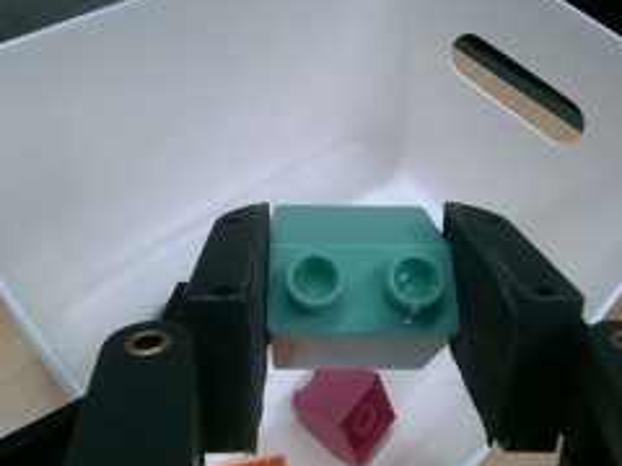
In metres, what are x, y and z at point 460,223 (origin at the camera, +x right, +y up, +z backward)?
(0.025, 0.002, -0.093)

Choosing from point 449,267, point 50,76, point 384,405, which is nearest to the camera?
point 449,267

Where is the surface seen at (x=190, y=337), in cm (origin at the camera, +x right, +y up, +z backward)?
(-1.5, -1.3, -7.0)

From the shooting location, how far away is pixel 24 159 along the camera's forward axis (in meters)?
0.20

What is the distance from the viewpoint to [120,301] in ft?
0.93

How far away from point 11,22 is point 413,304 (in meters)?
1.54

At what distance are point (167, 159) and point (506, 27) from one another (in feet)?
0.59

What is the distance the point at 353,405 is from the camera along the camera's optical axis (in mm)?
244

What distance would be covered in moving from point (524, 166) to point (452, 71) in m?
0.07

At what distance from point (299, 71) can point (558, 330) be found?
0.25m

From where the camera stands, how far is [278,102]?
0.30 m

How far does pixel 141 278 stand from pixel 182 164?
0.208ft

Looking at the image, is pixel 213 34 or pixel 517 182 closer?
pixel 213 34

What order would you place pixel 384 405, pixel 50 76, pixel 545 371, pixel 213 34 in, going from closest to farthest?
pixel 545 371 < pixel 50 76 < pixel 213 34 < pixel 384 405

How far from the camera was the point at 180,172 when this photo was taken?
0.28 meters

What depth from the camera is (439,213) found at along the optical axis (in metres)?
0.36

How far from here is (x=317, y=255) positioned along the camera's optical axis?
92 mm

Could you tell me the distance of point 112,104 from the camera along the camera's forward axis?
8.68 inches

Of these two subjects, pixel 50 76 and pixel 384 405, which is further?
pixel 384 405

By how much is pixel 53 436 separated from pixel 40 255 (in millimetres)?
198

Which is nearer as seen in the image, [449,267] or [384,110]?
[449,267]

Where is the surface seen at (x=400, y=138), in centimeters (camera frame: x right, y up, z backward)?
(5.7, 6.1, -36.2)

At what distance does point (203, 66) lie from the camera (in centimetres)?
24.5
